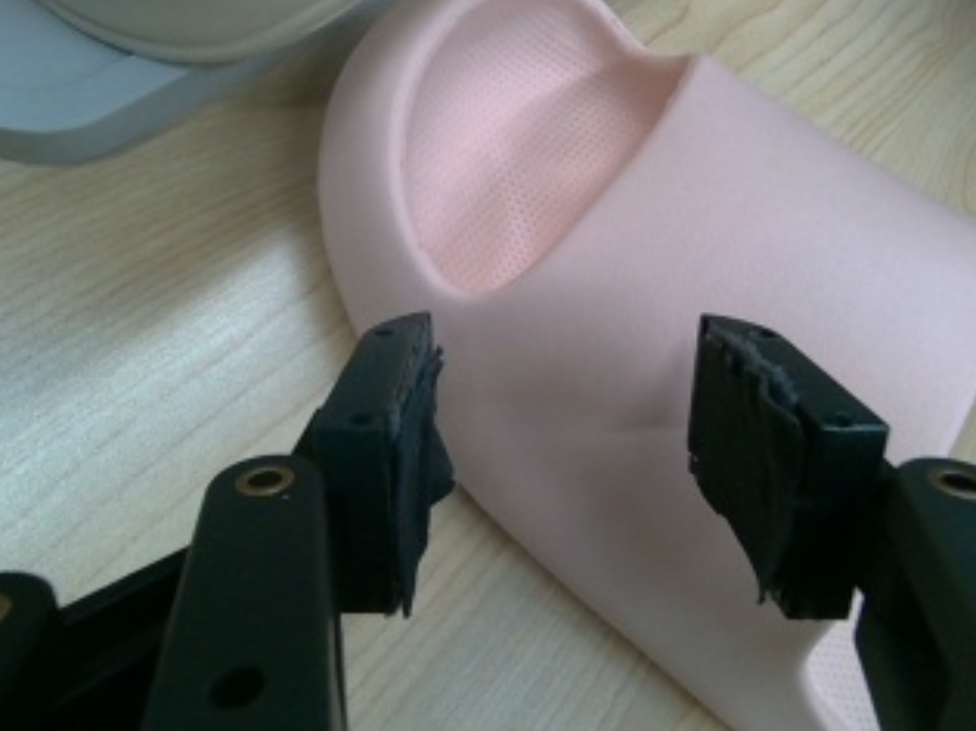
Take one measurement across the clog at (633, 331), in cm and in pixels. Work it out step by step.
Real span ≈ 10.4 cm
Edges: (510, 531), (776, 102)
Span in pixels = √((776 - 510)² + (531 - 102)²) = 505 px
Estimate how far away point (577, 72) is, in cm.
16.1
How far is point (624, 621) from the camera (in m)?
0.15
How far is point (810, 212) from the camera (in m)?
0.12
